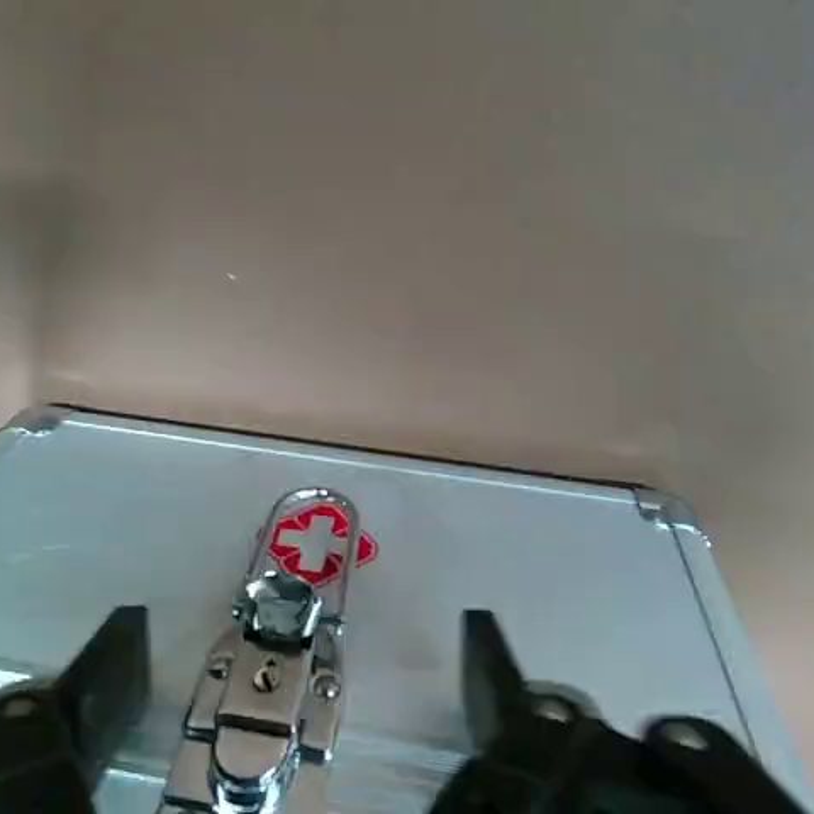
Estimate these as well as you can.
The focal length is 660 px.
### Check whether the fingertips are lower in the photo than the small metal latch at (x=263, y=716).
no

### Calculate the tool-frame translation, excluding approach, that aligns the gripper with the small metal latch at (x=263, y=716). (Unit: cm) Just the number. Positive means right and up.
[-0.8, -1.0]

